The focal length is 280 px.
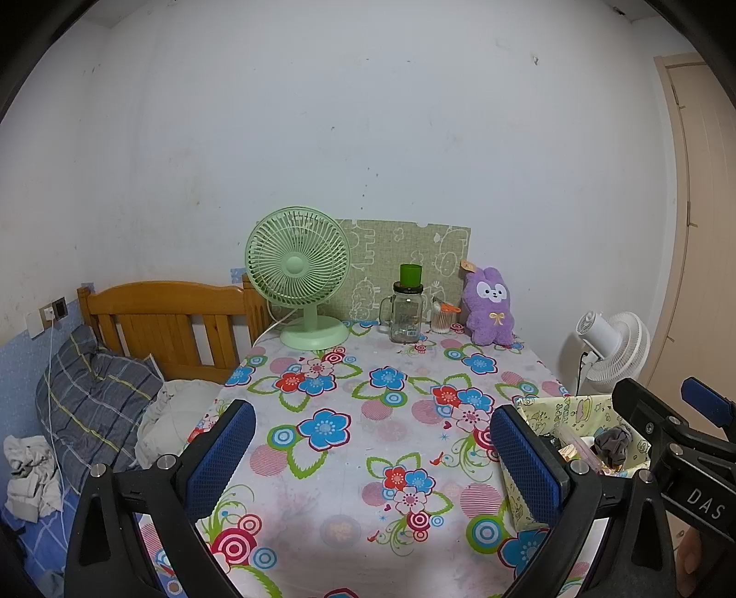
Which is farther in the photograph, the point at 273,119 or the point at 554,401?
the point at 273,119

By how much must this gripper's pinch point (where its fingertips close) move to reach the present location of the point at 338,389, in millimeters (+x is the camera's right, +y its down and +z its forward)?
(-60, 92, 385)

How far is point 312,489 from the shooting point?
31.0 cm

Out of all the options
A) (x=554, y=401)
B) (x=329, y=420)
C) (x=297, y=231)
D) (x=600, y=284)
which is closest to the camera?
(x=554, y=401)

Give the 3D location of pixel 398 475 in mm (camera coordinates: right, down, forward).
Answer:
(36, 204, 337)

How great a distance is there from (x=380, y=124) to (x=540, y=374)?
2.417ft

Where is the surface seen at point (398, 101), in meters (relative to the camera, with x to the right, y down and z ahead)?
(0.072, -0.585, 0.584)

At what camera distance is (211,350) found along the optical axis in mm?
825

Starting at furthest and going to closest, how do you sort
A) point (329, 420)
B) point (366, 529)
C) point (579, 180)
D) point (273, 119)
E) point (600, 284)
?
point (600, 284), point (579, 180), point (273, 119), point (329, 420), point (366, 529)

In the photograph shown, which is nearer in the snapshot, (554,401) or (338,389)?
(554,401)

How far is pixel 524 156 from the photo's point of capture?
0.631 metres

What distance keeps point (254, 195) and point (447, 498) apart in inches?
31.63

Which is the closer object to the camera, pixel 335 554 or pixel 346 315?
pixel 335 554

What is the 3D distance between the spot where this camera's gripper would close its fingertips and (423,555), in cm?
24.5

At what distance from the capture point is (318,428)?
0.416 meters

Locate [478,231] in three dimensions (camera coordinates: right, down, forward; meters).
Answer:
(0.301, -0.253, 0.728)

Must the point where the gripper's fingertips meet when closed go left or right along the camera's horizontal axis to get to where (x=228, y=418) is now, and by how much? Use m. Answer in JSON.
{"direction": "left", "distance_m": 0.053}

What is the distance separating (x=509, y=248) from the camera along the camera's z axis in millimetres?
743

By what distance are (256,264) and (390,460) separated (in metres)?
0.443

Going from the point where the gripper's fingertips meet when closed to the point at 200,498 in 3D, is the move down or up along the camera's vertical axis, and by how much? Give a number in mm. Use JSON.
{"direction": "down", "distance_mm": 18}

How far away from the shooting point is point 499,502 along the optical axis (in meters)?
0.281

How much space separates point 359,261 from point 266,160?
388 millimetres

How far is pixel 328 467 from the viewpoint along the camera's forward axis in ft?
1.136

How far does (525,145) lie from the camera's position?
618 millimetres

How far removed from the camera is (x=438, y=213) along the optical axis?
711 mm

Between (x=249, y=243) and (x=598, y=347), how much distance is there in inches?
39.63

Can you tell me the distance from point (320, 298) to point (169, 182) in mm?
647
